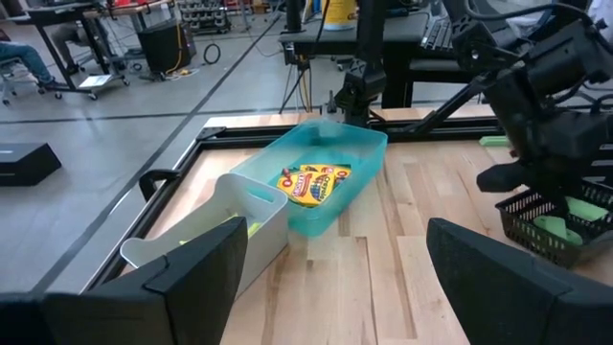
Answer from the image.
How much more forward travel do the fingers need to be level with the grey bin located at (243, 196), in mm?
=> 367 mm
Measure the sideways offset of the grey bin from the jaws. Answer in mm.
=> left: 118 mm
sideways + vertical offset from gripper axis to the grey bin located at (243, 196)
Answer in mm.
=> left: 118 mm and down: 151 mm
